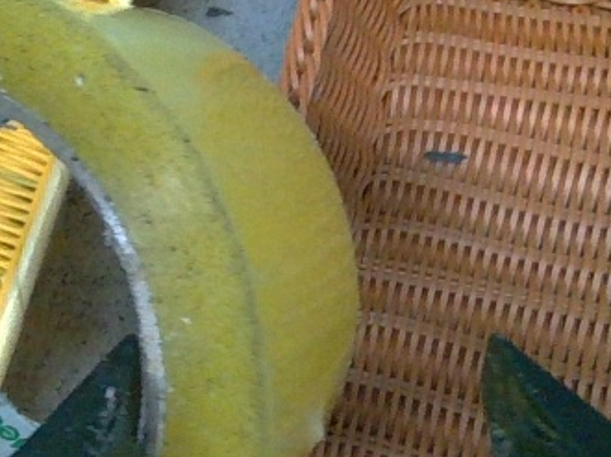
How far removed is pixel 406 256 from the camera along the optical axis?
0.302 meters

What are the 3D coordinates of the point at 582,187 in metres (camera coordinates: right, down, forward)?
(0.110, -0.017, 0.305)

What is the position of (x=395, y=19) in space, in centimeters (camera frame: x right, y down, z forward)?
(4.0, -9.4, 32.9)

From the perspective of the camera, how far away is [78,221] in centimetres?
32.6

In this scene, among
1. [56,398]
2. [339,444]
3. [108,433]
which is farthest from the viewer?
[56,398]

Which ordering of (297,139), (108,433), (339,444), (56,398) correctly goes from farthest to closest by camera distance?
(56,398), (339,444), (297,139), (108,433)

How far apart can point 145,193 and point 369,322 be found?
0.697 ft

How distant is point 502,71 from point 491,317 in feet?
0.349

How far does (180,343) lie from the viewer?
0.297ft

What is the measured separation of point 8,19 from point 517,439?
0.083m

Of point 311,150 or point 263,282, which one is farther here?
point 311,150

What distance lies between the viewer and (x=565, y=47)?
32.4 centimetres

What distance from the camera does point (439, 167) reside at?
0.312m

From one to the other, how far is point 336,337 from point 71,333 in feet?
0.747

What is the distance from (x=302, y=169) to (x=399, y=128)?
0.210 m

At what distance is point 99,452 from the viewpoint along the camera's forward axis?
0.246 ft

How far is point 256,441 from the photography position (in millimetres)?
90

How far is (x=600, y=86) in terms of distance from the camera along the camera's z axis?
0.318 meters

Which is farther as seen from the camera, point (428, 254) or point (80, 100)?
point (428, 254)

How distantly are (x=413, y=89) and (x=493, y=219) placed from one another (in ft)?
0.217

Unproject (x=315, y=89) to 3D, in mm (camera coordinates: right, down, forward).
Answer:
(4, -52, 277)

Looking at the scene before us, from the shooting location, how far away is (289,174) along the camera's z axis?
10.8 cm

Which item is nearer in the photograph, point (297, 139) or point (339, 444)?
point (297, 139)
